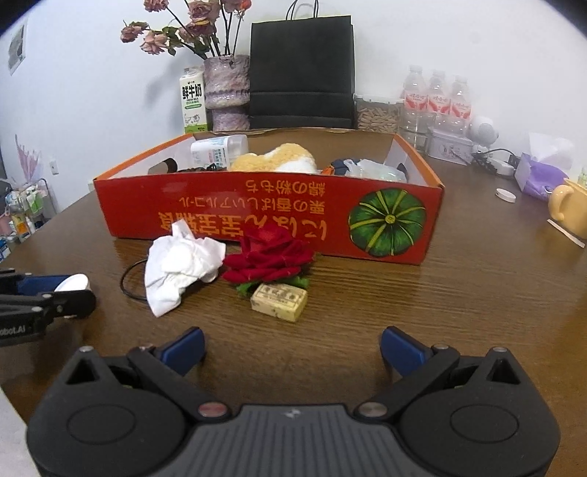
**Question:** In this image, which is closer: pixel (294,50) or the red cardboard box seen at (256,216)?
(A) the red cardboard box seen at (256,216) (B) pixel (294,50)
**Answer:** A

**Question:** Please report the distance between the lens and the small tan block seen at (279,302).
(A) 27.8cm (B) 10.5cm (C) 6.5cm (D) 17.1cm
**Answer:** D

**Question:** For the log: distance between pixel (194,46) and the small tan block seen at (279,302)?
(A) 73.7cm (B) 49.9cm
**Answer:** A

**Question:** The small white cap seen at (505,194) vs pixel (212,187), which is nearer the lens?
(A) the small white cap seen at (505,194) (B) pixel (212,187)
**Answer:** B

**Question:** From the camera, how far is the crumpled white tissue seen at (179,264)?
(A) 82.3cm (B) 18.4cm (C) 174.2cm (D) 38.9cm
**Answer:** B

**Question:** Not the pixel distance, the real one: how far is the crumpled white tissue seen at (179,264) from the red cardboard box seen at (256,216)?
(A) 3.5cm (B) 7.1cm
**Answer:** B

**Question:** Okay, pixel (487,295) versus pixel (218,75): which one's closer to the camera?
(A) pixel (487,295) (B) pixel (218,75)
**Answer:** A

